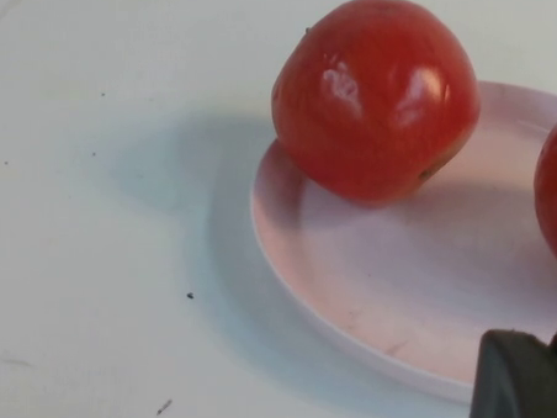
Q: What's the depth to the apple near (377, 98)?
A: 274 mm
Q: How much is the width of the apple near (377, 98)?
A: 77 mm
